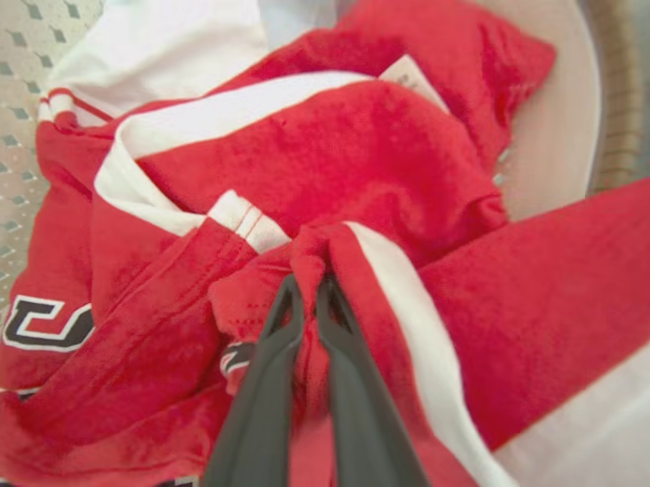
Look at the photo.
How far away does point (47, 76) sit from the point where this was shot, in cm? 13.6
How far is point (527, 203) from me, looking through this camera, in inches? 5.5
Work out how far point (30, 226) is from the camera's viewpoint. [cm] 15.1
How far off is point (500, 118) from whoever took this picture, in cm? 13.1
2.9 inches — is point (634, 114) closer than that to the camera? Nope.
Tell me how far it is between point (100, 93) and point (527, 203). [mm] 190
